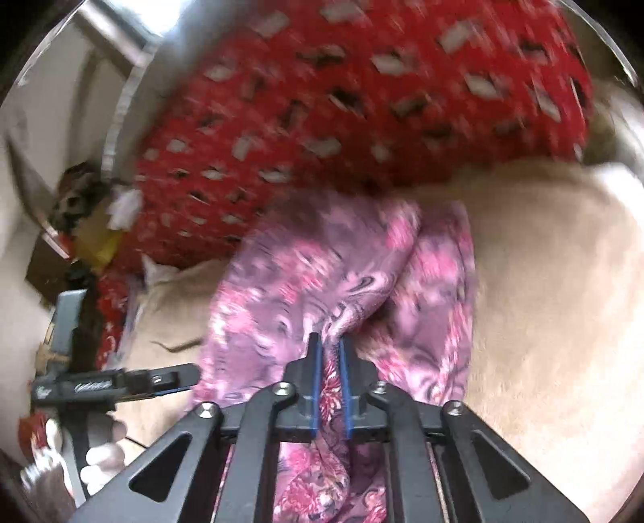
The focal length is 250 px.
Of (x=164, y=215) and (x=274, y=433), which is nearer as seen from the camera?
(x=274, y=433)

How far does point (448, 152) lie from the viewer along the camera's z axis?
229 millimetres

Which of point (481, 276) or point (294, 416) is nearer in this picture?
point (294, 416)

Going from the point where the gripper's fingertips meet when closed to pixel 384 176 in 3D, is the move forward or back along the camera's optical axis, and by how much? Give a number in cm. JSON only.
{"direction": "forward", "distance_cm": 15.2}

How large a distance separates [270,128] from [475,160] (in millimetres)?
244

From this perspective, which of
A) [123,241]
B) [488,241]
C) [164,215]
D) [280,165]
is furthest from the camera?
[123,241]

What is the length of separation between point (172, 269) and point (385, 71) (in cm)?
69.2

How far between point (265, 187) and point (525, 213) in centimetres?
32.2

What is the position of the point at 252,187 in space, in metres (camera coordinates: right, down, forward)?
(-0.108, -0.129, 0.342)

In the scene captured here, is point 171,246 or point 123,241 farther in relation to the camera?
point 123,241

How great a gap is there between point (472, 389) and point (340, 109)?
0.897 feet

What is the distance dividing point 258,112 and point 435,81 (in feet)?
0.653

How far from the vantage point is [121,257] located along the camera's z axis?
73.2 cm

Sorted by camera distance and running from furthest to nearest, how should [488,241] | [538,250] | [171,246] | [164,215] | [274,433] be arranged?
[171,246] → [164,215] → [488,241] → [538,250] → [274,433]

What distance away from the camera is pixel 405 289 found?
6.12 inches

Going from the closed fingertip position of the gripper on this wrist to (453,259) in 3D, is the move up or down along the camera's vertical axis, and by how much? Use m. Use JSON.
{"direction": "up", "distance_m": 0.046}

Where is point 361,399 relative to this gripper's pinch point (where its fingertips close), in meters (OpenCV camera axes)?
(0.011, 0.006, -0.054)

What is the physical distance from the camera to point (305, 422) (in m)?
0.066

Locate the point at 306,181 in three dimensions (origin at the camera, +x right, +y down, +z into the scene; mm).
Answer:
(-26, -124, 315)

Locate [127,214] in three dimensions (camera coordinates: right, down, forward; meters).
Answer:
(-0.588, -0.177, 0.545)

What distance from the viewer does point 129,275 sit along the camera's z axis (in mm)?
783

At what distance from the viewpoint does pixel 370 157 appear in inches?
10.39

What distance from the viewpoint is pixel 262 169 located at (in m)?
0.311

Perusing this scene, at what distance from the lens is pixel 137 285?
720mm

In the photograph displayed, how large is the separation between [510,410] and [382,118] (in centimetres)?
27.3

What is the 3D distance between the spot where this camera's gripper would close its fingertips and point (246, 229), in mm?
350

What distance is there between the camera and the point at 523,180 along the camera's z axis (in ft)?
0.530
